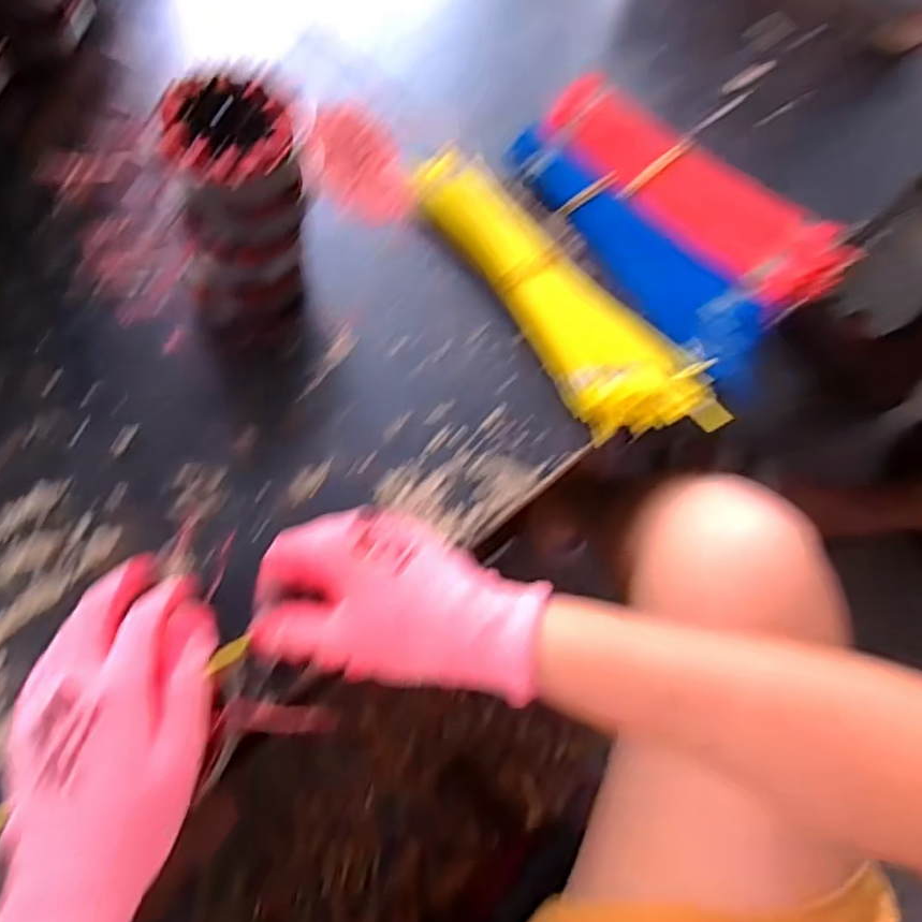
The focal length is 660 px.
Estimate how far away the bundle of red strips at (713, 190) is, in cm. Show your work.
Edge pixels: (549, 107), (833, 286)
Actual span ≈ 26.3 cm
Span in pixels = sqrt((833 - 549)^2 + (286 - 107)^2) = 336 px
Depth = focal length * actual span / span in pixels = 660 * 26.3 / 336 = 51.7 cm
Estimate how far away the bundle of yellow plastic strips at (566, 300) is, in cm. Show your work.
Edge pixels: (431, 158), (706, 431)
Actual span ≈ 28.2 cm
Span in pixels = sqrt((706 - 431)^2 + (431 - 158)^2) = 387 px
Depth = focal length * actual span / span in pixels = 660 * 28.2 / 387 = 48.1 cm
